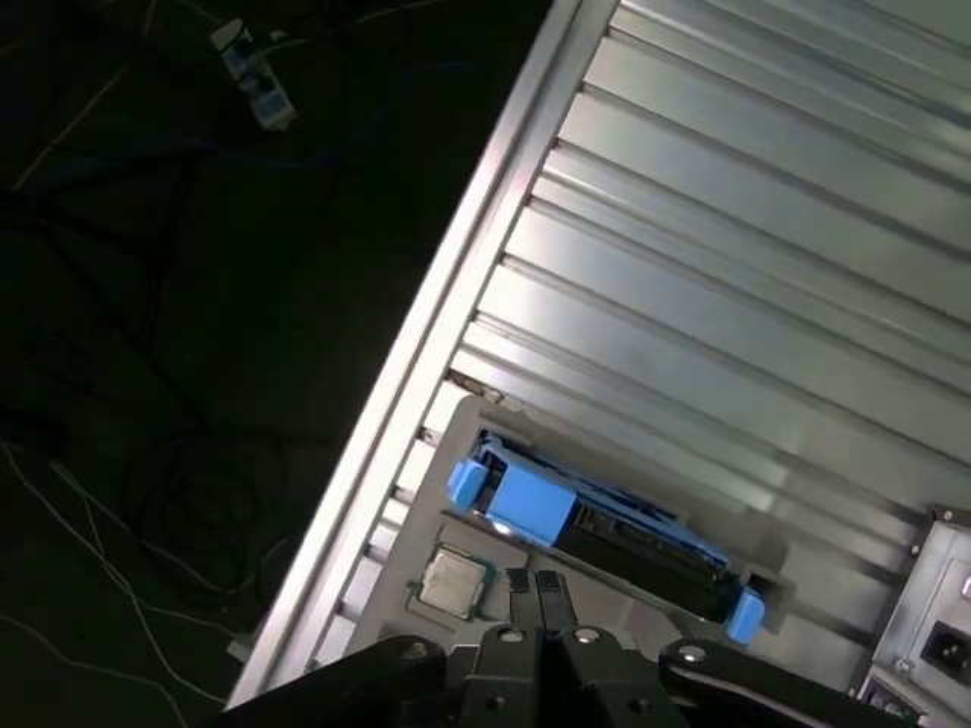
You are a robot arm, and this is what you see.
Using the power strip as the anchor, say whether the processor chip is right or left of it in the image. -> right
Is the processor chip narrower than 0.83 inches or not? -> nope
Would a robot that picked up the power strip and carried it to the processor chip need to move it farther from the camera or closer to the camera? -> closer
